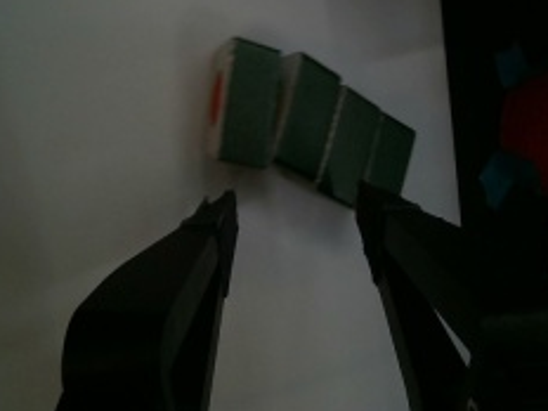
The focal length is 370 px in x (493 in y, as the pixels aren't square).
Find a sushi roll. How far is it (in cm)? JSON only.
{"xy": [317, 124], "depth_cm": 15.8}
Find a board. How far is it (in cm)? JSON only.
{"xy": [116, 1], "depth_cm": 15.4}
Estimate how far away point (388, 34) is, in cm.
19.0
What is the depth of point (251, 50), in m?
0.15
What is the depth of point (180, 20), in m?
0.16
